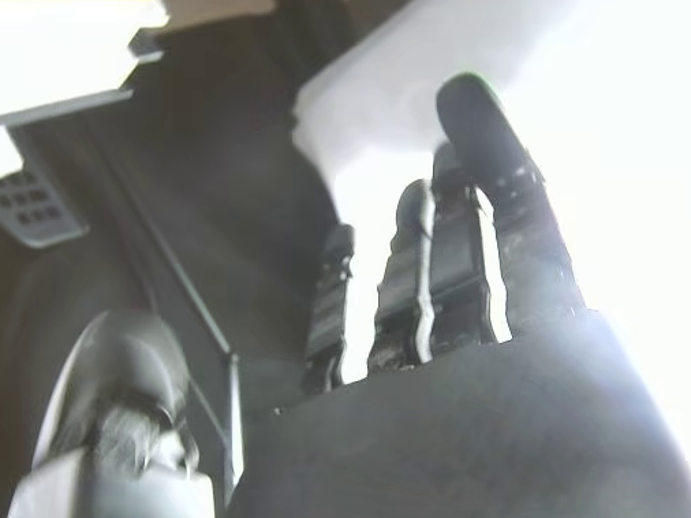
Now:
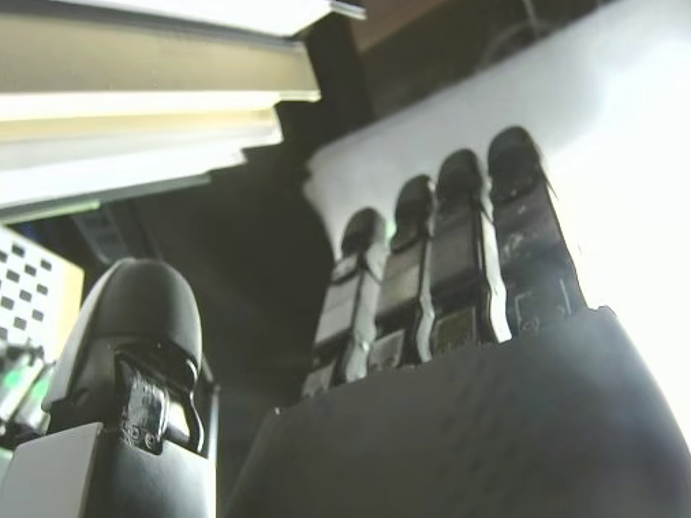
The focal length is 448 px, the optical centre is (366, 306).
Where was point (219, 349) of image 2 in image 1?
[230, 315]
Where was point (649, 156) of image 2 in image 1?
[674, 28]
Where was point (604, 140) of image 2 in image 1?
[618, 17]
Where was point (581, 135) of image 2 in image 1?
[590, 17]
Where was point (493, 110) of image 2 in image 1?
[485, 5]
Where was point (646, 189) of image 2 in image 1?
[674, 70]
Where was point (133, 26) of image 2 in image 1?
out of view
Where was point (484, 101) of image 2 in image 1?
out of view
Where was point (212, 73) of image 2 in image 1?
out of view
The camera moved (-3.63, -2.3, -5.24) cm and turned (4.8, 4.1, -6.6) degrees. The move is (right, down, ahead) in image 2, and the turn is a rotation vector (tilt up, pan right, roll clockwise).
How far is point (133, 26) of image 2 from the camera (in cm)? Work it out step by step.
In image 1: out of view, so can't triangulate
Estimated depth ≈ 14.1 cm
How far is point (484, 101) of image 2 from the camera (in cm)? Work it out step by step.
In image 1: out of view, so can't triangulate
Estimated depth ≈ 61.2 cm
